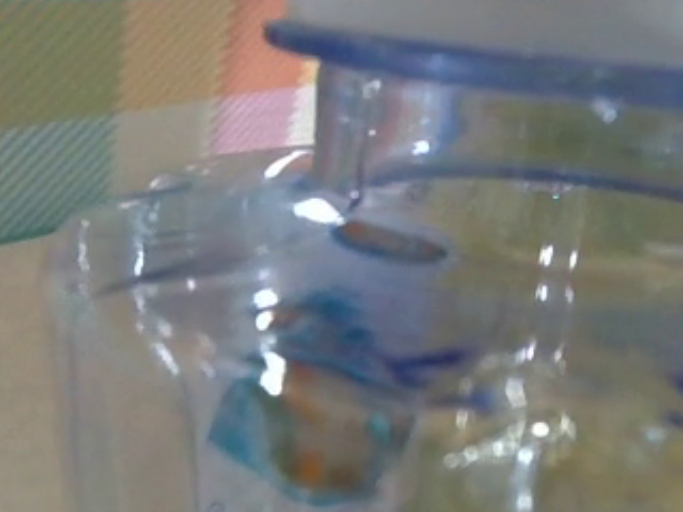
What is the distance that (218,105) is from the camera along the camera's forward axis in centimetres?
69.4

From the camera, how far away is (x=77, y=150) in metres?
0.629

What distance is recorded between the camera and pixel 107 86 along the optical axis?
61.2cm

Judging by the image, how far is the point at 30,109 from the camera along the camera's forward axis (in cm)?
58.3

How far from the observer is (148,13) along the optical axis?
601mm

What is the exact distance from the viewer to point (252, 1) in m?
0.655

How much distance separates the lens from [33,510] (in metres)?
0.452
